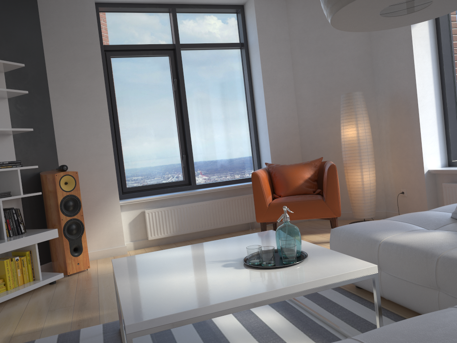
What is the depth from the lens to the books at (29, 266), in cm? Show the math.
Opposite edges: (25, 250), (29, 281)
Actual span across the view ~ 28.5 cm
Span in the image = sqrt((29 - 25)**2 + (281 - 250)**2) = 31 px
Focal length ~ 400 px
Distance from the camera = focal length * actual span / span in the image = 400 * 28.5 / 31 = 367.7 cm
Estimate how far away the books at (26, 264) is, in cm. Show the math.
Opposite edges: (14, 251), (33, 281)
Actual span across the view ~ 31.7 cm
Span in the image = sqrt((33 - 14)**2 + (281 - 251)**2) = 36 px
Distance from the camera = focal length * actual span / span in the image = 400 * 31.7 / 36 = 352.2 cm
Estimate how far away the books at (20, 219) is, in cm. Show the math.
Opposite edges: (16, 208), (24, 233)
Actual span across the view ~ 23.5 cm
Span in the image = sqrt((24 - 16)**2 + (233 - 208)**2) = 26 px
Distance from the camera = focal length * actual span / span in the image = 400 * 23.5 / 26 = 361.5 cm
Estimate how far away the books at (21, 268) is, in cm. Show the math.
Opposite edges: (22, 256), (22, 284)
Actual span across the view ~ 24.7 cm
Span in the image = 284 - 256 = 28 px
Distance from the camera = focal length * actual span / span in the image = 400 * 24.7 / 28 = 352.9 cm
